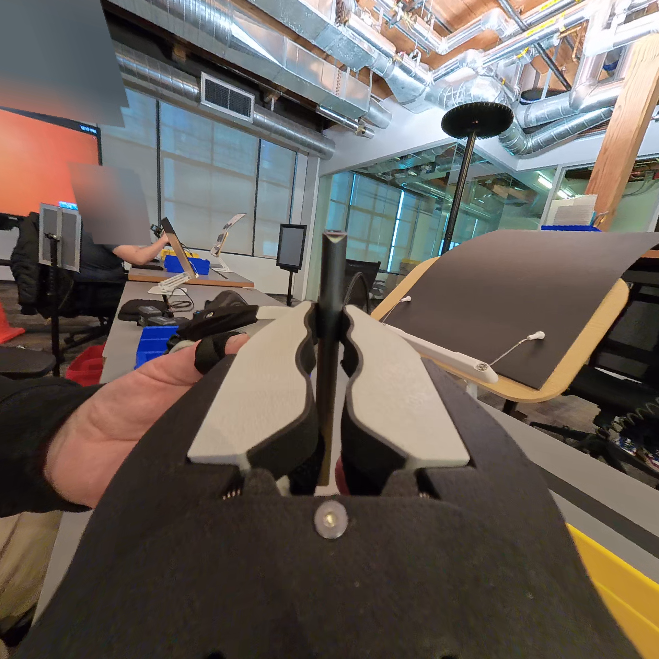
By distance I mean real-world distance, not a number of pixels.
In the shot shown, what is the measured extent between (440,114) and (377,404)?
4.098 metres

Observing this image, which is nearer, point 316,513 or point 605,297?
point 316,513

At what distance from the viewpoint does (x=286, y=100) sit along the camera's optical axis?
14.889 feet

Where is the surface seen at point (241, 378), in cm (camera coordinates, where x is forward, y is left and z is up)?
(8.4, 2.7, -1.5)

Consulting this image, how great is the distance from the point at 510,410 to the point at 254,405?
227.2cm

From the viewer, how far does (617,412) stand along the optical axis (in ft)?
4.318

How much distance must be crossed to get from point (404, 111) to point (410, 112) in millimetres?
101

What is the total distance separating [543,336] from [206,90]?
4.864 m

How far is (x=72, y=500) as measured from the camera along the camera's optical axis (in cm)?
17.0

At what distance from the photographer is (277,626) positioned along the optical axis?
0.125ft

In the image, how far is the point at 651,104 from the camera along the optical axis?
1878 millimetres

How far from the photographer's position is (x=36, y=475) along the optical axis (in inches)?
6.59

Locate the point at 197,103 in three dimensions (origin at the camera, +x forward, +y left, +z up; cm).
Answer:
(369.9, 176.1, 302.4)

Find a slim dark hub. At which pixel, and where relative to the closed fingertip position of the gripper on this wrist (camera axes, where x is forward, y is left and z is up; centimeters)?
[330, 321], offset (-2.3, 0.0, -0.7)

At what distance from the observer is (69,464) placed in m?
0.167

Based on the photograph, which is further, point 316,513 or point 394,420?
point 394,420

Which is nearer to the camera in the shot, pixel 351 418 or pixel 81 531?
pixel 351 418

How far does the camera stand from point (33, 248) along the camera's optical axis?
1577 millimetres
